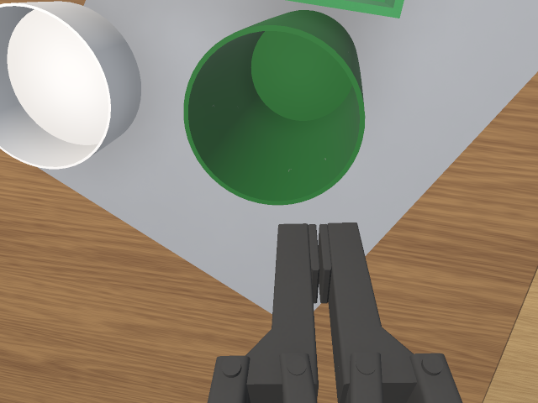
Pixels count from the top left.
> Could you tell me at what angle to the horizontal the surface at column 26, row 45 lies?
0 deg
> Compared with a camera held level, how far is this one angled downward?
63 deg
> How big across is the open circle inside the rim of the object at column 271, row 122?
70 mm
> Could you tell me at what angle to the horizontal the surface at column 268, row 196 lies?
88 deg
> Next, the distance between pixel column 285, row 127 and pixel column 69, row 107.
164 mm
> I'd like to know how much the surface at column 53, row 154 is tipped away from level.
89 deg
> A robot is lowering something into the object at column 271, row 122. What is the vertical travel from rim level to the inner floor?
126 mm
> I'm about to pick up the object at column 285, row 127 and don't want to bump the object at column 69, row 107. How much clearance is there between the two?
77 mm
